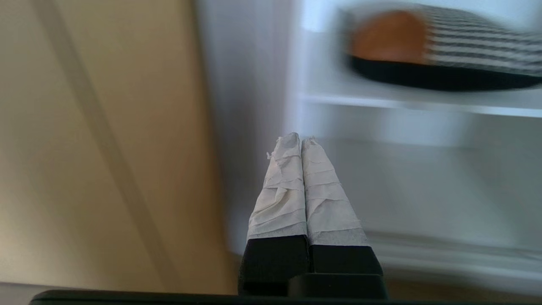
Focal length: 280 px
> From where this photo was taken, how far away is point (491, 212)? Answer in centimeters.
90
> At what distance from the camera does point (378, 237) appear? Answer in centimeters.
83
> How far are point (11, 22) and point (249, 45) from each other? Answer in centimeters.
29
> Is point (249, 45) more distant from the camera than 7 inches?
Yes.
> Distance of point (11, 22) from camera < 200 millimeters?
No.
